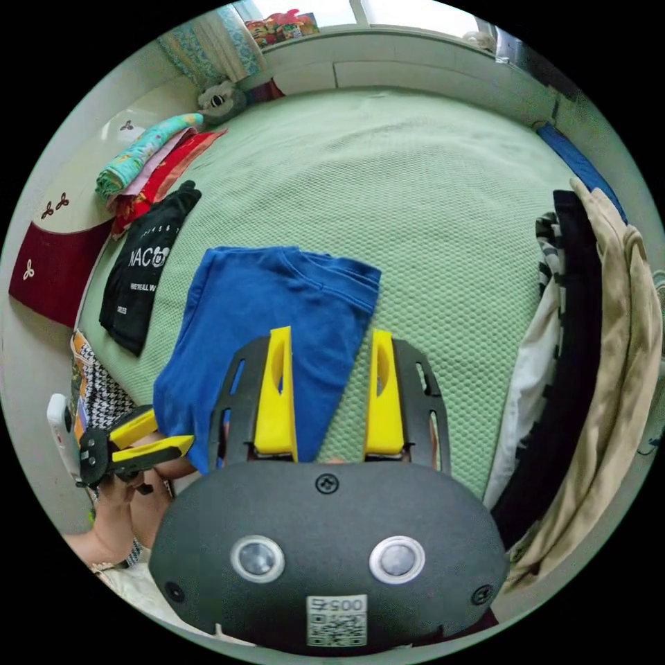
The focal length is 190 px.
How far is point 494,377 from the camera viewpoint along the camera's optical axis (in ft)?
0.539

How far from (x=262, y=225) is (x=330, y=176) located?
15.2 centimetres

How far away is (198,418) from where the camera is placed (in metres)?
0.219

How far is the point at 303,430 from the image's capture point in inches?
7.57

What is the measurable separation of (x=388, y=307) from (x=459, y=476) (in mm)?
206

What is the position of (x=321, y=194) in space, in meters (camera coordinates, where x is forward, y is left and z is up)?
(0.274, 0.023, 0.237)

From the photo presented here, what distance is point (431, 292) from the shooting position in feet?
0.655

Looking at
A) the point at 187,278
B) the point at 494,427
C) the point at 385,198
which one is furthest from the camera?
the point at 187,278

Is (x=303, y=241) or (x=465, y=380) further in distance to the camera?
(x=303, y=241)

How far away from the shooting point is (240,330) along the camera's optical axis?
0.780ft

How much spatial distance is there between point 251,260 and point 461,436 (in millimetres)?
343

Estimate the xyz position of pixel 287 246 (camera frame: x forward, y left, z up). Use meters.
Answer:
(0.241, 0.065, 0.121)

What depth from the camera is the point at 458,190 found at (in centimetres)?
22.5

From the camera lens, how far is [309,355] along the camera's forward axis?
0.695 ft

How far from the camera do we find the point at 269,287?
241mm

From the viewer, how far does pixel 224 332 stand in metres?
0.244

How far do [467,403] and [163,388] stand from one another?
0.439m

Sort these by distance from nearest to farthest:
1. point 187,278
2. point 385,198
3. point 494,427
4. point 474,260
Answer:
1. point 494,427
2. point 474,260
3. point 385,198
4. point 187,278

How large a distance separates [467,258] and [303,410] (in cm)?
26.8

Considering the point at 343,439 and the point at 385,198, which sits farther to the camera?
the point at 385,198

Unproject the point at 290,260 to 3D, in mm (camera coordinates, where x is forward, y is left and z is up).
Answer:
(233, 57, 97)

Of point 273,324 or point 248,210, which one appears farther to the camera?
point 248,210

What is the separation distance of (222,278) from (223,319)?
0.068 metres
